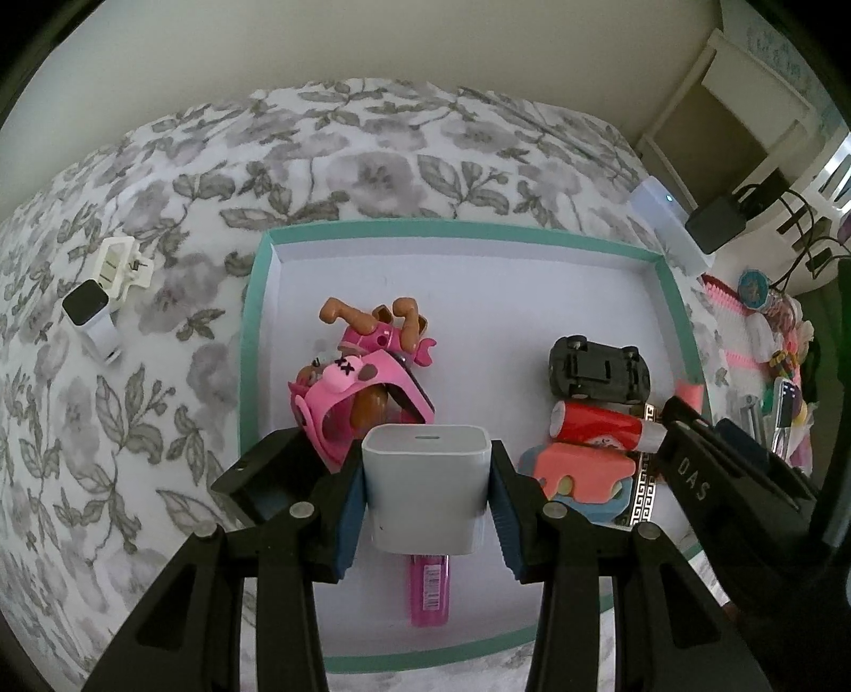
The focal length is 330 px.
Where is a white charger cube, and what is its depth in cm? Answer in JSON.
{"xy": [426, 474], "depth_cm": 9.8}
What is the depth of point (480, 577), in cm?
14.9
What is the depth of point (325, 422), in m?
0.127
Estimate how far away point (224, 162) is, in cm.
20.7
